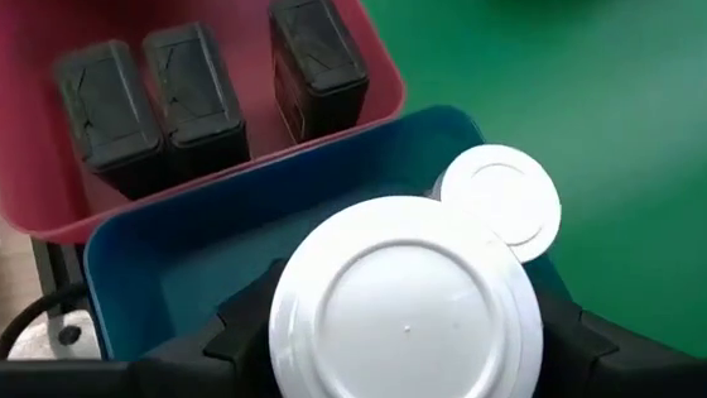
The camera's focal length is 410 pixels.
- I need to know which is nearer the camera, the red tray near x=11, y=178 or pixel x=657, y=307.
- The red tray near x=11, y=178 is closer.
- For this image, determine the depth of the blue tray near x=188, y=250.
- 23.1 centimetres, roughly.
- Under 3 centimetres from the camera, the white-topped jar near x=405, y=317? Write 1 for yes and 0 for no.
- 0
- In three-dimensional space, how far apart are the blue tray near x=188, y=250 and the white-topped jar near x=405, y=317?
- That's roughly 19.3 centimetres.
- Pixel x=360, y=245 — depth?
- It's roughly 7.1 centimetres from the lens.
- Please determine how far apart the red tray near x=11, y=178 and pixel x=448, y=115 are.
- approx 20.7 centimetres
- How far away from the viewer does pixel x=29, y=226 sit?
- Its depth is about 17.1 centimetres.
